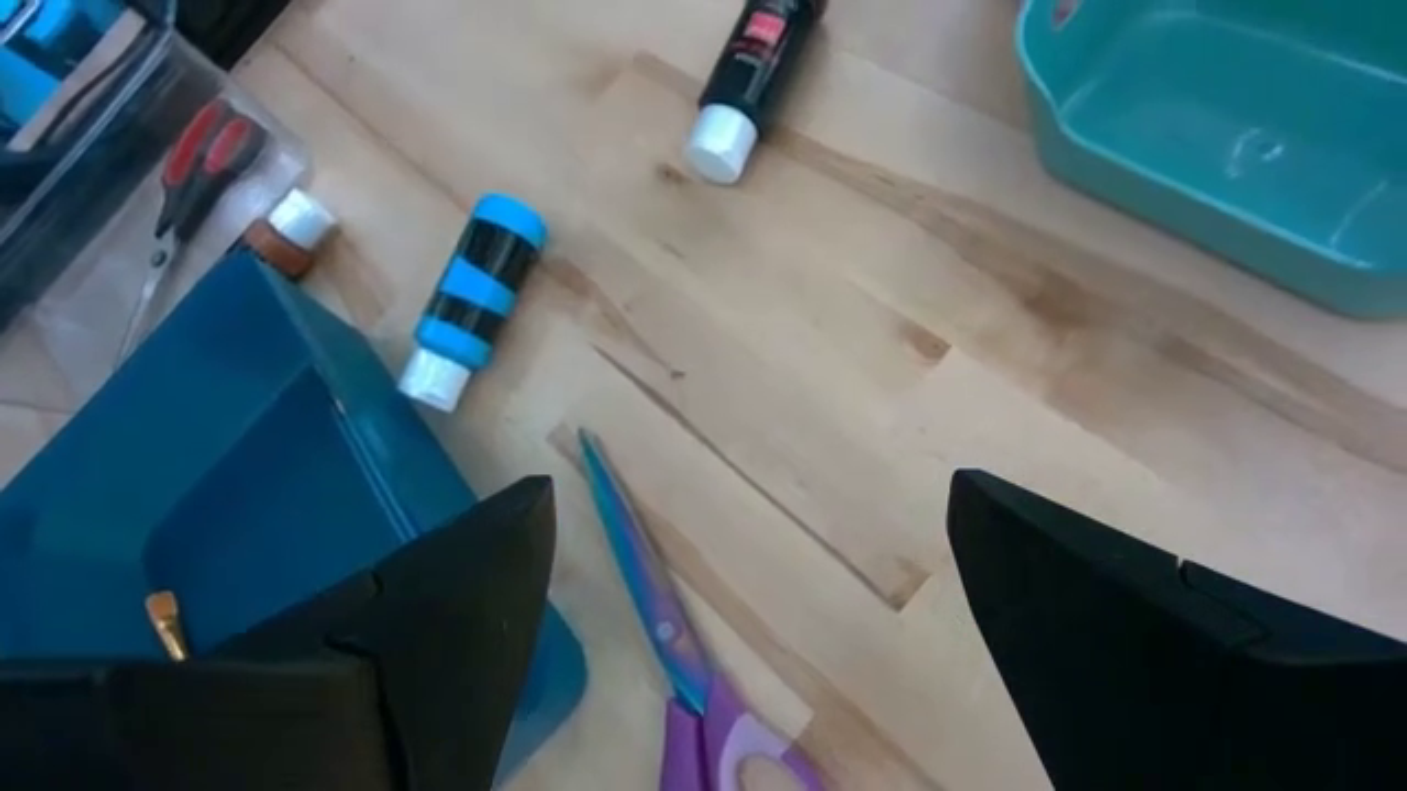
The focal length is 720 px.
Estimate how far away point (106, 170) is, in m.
0.487
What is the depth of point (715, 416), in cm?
28.7
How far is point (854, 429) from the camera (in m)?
0.265
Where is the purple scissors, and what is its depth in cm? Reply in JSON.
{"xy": [715, 732], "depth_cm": 23.8}
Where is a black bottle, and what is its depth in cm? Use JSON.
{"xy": [739, 108], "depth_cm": 29.9}
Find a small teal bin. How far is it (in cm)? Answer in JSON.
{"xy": [1219, 106], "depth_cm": 25.4}
